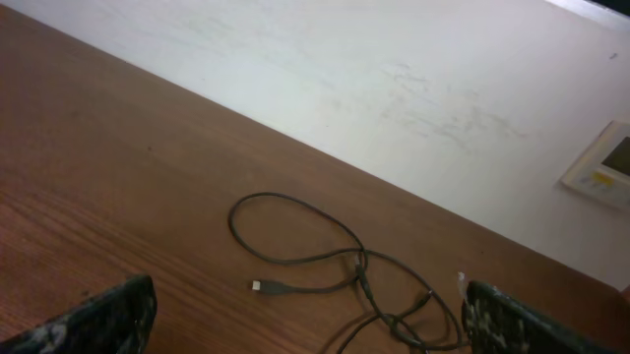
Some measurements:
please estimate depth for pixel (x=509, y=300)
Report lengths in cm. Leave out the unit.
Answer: 7.6
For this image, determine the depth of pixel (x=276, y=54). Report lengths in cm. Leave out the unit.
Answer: 58.3
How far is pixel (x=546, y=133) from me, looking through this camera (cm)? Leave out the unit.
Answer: 53.1
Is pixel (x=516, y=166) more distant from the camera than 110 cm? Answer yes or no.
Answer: No
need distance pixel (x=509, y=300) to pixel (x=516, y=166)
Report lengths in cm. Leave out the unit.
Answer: 58.3
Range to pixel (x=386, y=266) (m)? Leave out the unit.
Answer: 0.406
